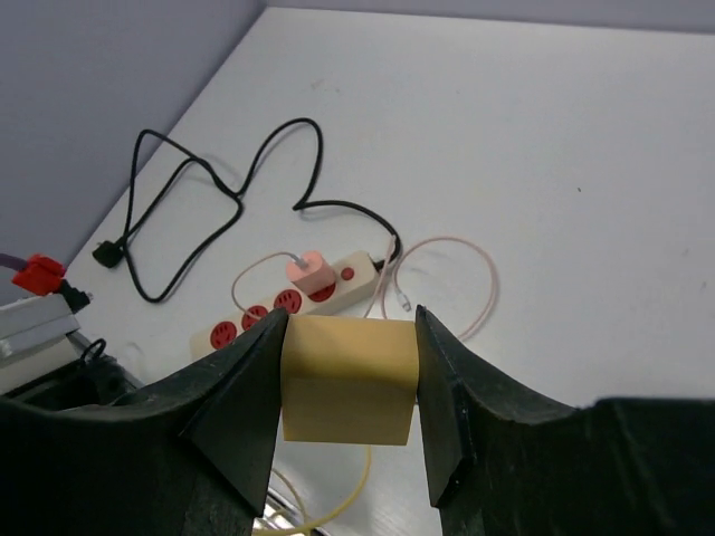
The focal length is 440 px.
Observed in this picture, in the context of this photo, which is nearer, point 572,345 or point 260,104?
point 572,345

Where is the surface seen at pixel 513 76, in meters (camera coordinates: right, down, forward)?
(0.201, -0.259, 0.596)

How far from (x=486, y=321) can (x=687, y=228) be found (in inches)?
8.67

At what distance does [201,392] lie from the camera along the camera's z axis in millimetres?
78

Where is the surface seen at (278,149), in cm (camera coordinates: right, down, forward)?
(-13.7, -18.3, 68.6)

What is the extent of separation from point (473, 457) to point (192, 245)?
656mm

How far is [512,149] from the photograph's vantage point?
0.55 m

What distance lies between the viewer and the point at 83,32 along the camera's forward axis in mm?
650

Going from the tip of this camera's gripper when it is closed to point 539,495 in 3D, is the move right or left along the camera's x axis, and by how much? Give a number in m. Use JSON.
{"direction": "right", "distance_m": 0.024}

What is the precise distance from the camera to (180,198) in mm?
713

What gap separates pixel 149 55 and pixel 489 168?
23.89 inches

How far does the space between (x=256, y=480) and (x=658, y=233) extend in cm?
47.7

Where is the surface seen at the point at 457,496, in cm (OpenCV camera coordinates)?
(1.6, 3.9, 7.5)

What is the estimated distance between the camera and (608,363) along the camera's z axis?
0.41 metres

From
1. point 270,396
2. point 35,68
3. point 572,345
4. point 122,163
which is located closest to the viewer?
point 270,396

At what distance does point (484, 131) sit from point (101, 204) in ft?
2.11

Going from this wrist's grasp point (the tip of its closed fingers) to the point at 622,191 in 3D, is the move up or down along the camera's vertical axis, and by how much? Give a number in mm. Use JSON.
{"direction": "up", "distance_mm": 100}

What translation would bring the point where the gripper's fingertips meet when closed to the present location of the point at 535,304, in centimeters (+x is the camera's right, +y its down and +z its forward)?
(18.1, 2.1, 30.5)

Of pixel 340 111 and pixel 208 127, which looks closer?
pixel 340 111

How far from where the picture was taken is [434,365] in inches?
3.99

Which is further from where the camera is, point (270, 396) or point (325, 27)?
point (325, 27)

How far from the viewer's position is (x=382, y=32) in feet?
2.38

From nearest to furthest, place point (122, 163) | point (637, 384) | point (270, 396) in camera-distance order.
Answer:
point (270, 396)
point (637, 384)
point (122, 163)

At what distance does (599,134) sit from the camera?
20.28 inches

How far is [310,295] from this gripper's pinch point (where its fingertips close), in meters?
0.37

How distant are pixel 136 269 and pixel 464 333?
508mm

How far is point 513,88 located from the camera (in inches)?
23.08
